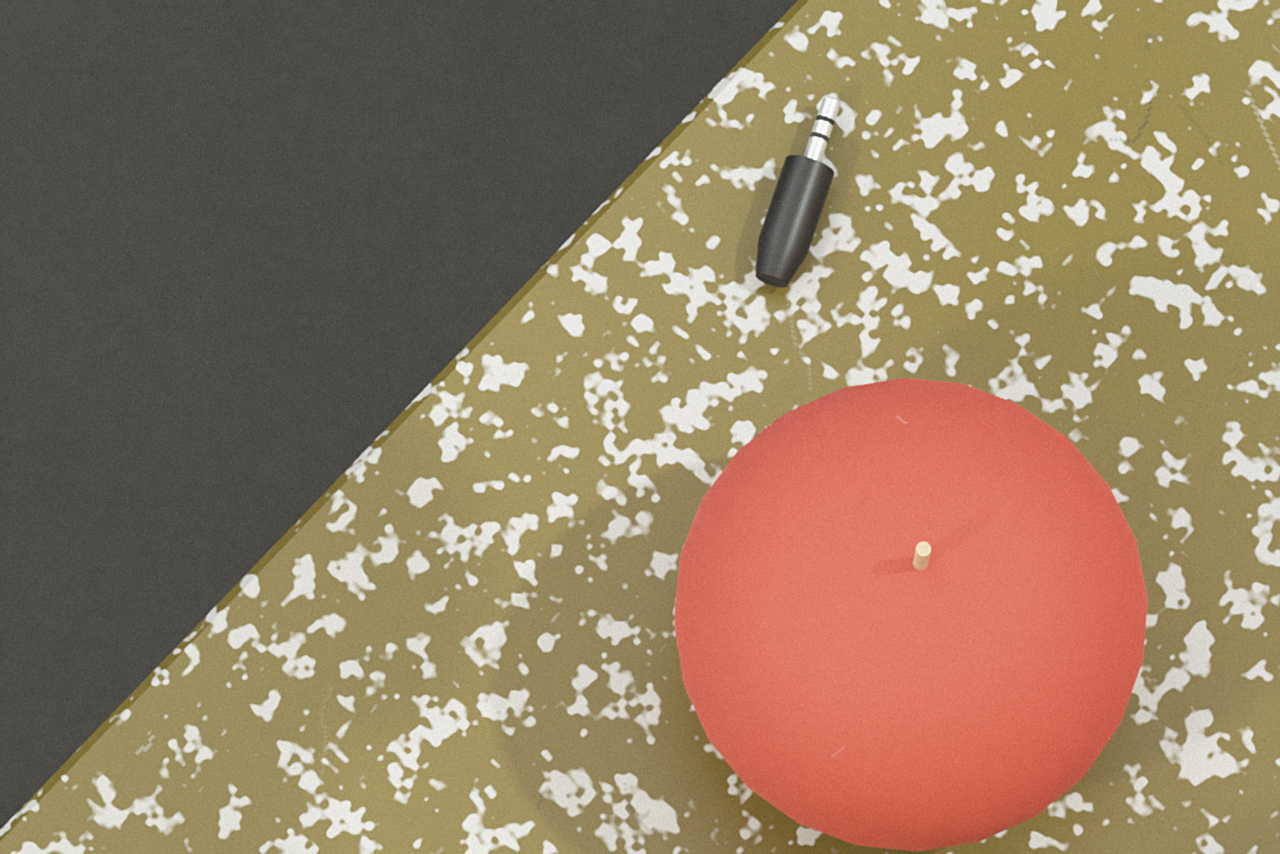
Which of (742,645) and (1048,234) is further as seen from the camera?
(1048,234)

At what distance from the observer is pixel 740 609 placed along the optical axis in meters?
0.835

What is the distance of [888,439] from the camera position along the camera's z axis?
0.837 metres

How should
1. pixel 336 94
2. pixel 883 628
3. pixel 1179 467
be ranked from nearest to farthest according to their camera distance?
pixel 883 628, pixel 1179 467, pixel 336 94

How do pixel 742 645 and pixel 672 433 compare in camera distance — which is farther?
pixel 672 433

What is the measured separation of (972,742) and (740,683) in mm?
41

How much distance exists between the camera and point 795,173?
2.998 ft

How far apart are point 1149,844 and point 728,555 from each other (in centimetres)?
10.8

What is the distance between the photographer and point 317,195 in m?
1.878

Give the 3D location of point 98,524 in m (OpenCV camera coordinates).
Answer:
(-0.205, 0.037, 1.844)

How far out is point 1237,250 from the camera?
91.9cm

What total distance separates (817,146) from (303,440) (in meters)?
0.950

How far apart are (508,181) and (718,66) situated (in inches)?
3.68

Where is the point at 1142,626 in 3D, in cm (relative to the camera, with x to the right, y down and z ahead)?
(8.8, 3.5, 85.3)

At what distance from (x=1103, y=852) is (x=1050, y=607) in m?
0.079

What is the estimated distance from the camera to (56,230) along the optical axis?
1.875 metres

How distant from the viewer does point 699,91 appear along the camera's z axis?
6.194 ft

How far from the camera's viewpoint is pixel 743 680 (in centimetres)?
83.5

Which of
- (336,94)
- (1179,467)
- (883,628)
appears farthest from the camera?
(336,94)

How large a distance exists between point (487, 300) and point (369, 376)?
0.054m

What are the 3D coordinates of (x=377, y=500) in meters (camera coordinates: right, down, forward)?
(-0.049, 0.014, 0.908)

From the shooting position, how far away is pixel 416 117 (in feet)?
6.187

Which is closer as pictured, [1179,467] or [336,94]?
[1179,467]
